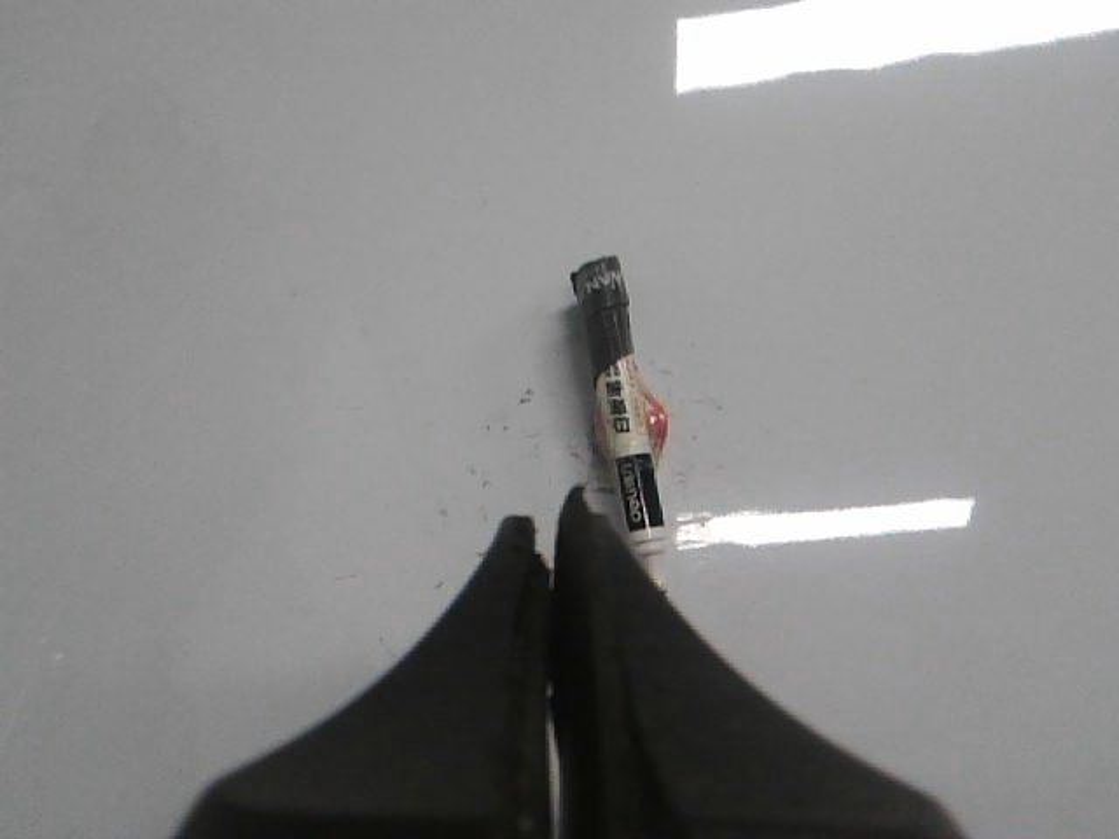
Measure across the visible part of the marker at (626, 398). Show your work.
Physical size ≈ 11.6 cm
Opposite edges: (604, 257), (652, 554)
Size in pixels = √((652 − 604)² + (554 − 257)²) = 301 px
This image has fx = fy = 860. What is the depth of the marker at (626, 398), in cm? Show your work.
Depth = focal length × physical size ÷ size in pixels = 860 × 11.6 ÷ 301 = 33.1 cm
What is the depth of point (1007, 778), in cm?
31.3
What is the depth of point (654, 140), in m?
0.38
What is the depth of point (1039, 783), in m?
0.31
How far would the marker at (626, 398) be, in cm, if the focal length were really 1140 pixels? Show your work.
Depth = focal length × physical size ÷ size in pixels = 1140 × 11.6 ÷ 301 = 43.9 cm
